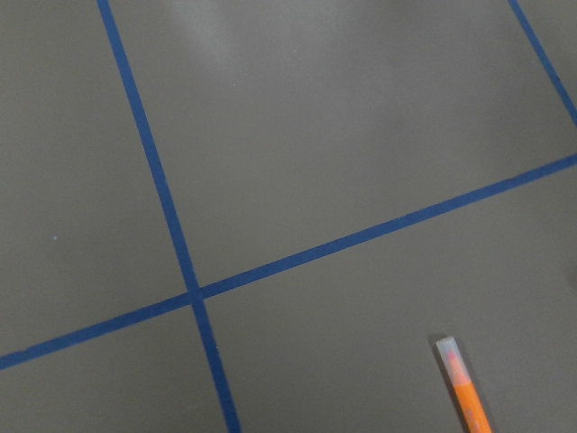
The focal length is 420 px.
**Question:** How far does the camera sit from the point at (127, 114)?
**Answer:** About 37.0 centimetres

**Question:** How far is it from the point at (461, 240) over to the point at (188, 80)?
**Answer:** About 28.6 centimetres

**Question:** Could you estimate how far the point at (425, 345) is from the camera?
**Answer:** About 35.5 centimetres

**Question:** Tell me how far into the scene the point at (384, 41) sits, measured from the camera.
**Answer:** About 41.1 centimetres

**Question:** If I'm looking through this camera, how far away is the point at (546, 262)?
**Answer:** About 38.1 centimetres

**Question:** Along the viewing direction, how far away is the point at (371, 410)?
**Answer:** About 34.0 centimetres

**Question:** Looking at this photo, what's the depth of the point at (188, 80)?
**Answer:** About 38.3 centimetres

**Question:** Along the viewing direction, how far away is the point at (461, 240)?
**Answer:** About 37.7 centimetres

